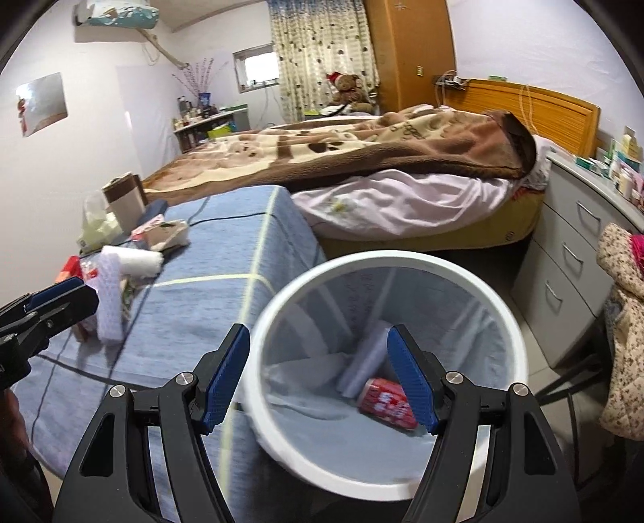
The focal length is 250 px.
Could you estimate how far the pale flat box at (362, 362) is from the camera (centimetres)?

29.9cm

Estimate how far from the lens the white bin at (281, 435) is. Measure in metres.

0.138m

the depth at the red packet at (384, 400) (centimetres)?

25.7cm

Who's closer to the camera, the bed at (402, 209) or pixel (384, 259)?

Pixel (384, 259)

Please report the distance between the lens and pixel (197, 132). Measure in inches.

84.5in

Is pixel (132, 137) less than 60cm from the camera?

No

